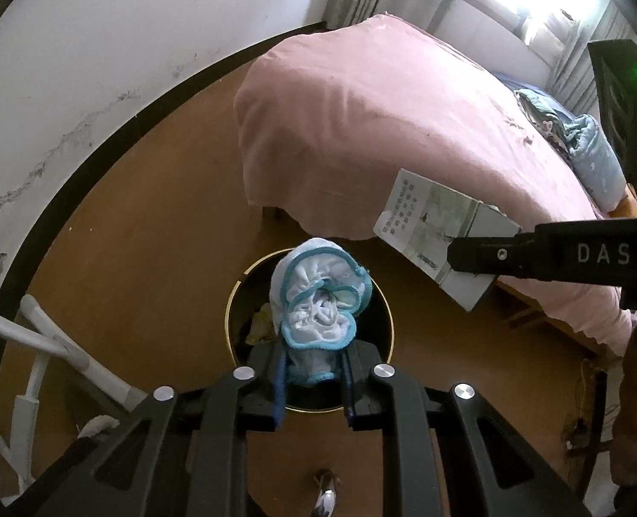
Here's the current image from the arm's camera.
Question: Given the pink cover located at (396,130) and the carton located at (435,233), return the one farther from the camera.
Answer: pink cover

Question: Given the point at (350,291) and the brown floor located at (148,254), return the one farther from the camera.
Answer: brown floor located at (148,254)

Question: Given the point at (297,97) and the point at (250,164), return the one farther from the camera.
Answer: point at (250,164)

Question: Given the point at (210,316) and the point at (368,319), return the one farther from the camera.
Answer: point at (210,316)

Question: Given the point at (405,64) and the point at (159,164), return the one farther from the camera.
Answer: point at (159,164)

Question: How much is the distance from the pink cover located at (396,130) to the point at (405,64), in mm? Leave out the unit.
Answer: 441

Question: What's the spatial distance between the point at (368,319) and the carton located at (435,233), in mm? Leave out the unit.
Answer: 303

